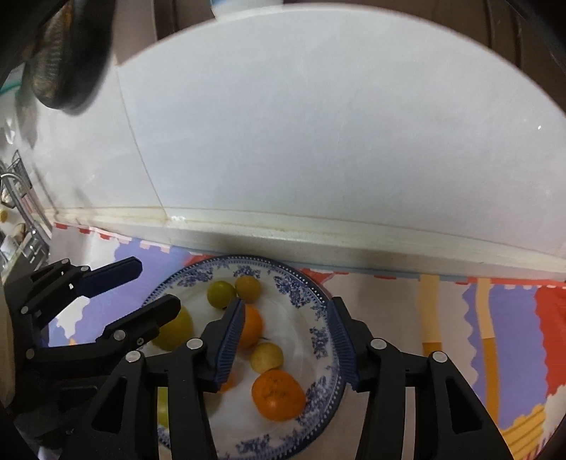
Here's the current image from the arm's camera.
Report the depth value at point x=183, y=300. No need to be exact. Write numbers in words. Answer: Twenty-one centimetres.
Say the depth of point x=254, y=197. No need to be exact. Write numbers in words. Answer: Twenty centimetres.
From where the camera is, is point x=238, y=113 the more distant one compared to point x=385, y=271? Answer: No.
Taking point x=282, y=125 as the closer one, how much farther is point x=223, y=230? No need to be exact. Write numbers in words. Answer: Nine centimetres.
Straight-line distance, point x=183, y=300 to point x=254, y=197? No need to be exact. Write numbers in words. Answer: Thirteen centimetres.
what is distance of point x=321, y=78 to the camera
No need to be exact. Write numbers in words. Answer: Eleven centimetres.
